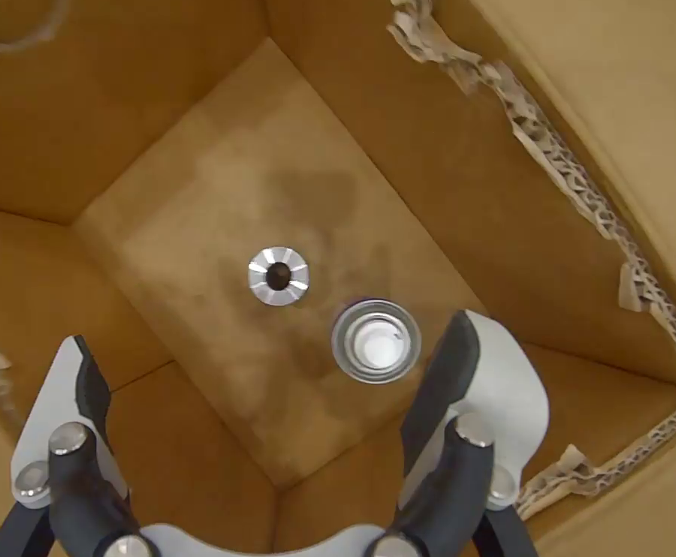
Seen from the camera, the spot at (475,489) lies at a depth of 71 millimeters.
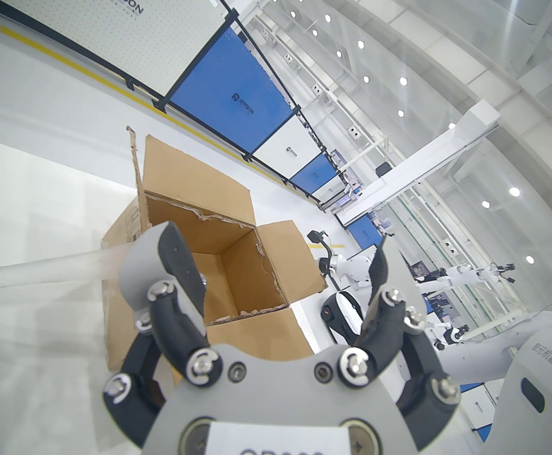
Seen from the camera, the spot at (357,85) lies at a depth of 6000 millimeters.
